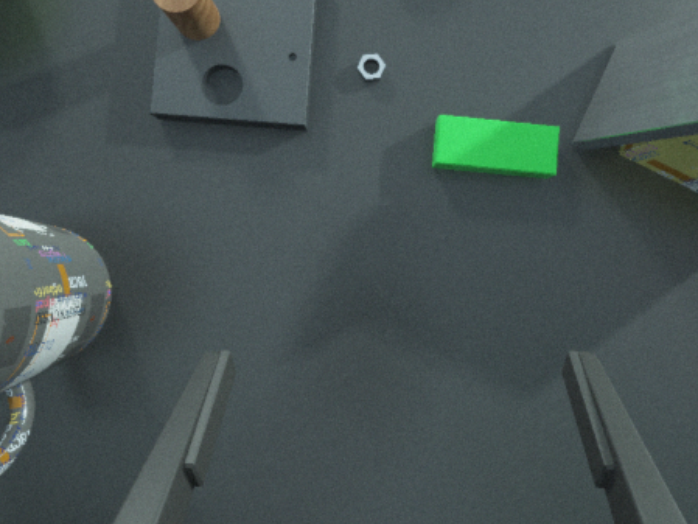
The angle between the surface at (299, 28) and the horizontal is 0 deg.
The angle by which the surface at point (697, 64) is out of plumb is 13 deg.
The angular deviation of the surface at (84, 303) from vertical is 4 deg.
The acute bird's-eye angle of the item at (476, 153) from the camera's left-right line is 5 deg.
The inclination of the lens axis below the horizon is 88 deg.
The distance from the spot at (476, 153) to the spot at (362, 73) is 3 in.
